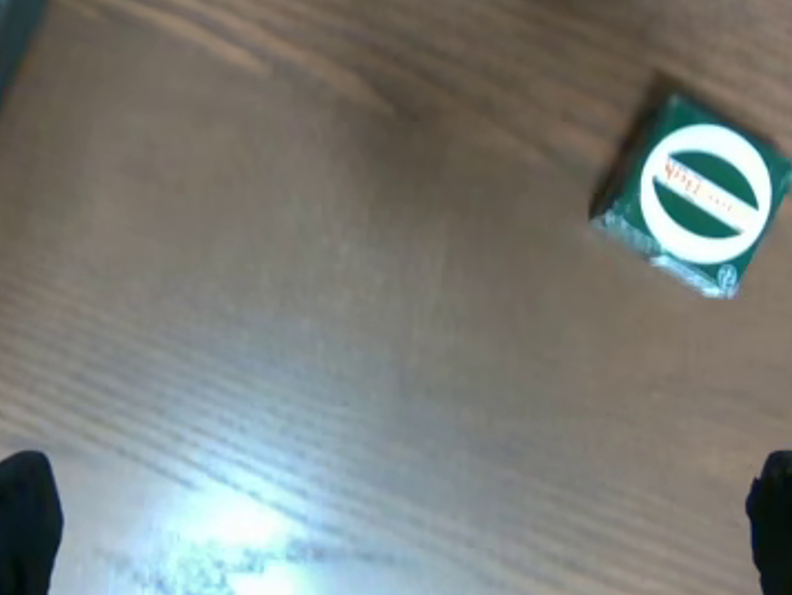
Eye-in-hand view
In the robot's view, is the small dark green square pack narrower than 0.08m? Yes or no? Yes.
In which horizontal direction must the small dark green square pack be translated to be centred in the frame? left
